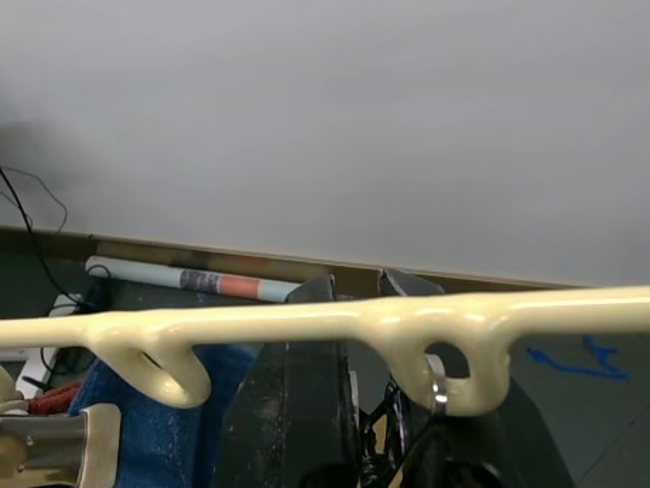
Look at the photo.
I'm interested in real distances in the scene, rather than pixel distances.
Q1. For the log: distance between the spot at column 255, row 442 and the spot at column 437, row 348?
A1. My estimate is 0.9 inches.

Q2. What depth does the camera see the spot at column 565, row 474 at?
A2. The depth is 2.5 inches.

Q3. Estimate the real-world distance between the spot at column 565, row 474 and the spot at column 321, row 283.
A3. Approximately 1.8 inches.

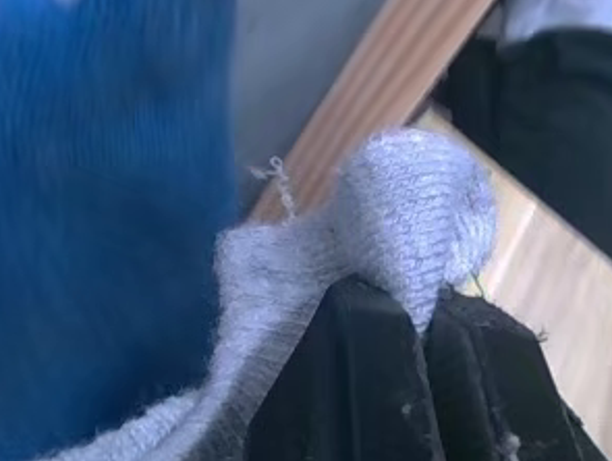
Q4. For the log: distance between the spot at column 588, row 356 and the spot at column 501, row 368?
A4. My estimate is 14.0 inches.

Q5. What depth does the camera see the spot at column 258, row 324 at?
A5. The depth is 3.9 inches.

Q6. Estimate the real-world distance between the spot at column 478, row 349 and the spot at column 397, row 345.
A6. Approximately 0.3 inches.

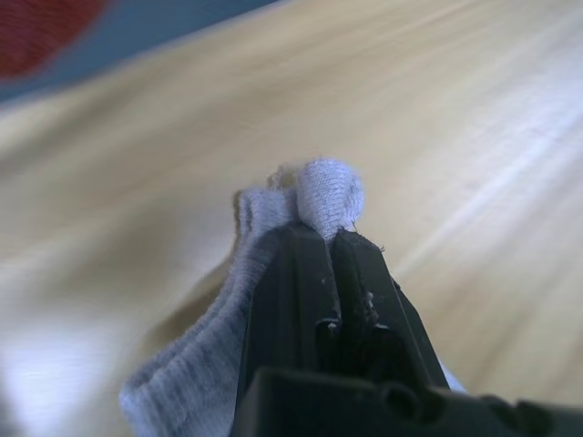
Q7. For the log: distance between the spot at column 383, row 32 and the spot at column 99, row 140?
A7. My estimate is 5.0 inches.

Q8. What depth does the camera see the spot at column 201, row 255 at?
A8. The depth is 4.5 inches.

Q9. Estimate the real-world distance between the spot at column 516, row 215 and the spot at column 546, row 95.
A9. Approximately 2.9 inches.

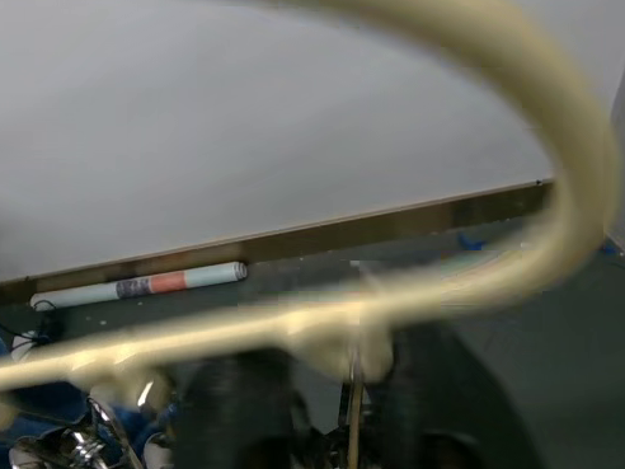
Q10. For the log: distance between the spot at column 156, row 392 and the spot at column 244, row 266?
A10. My estimate is 43.7 inches.

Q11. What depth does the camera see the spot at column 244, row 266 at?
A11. The depth is 46.4 inches.

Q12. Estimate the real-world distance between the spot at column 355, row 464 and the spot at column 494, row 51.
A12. Approximately 2.5 inches.

